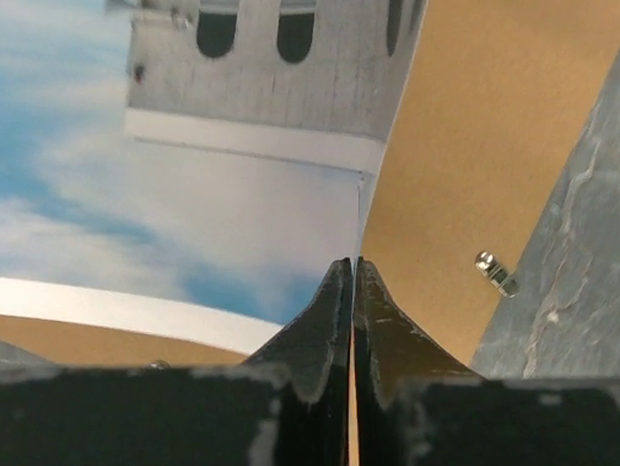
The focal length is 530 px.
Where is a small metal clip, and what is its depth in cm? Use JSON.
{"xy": [488, 266], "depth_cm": 23.2}
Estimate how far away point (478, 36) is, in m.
0.226
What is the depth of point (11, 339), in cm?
21.0
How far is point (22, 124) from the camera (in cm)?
20.5
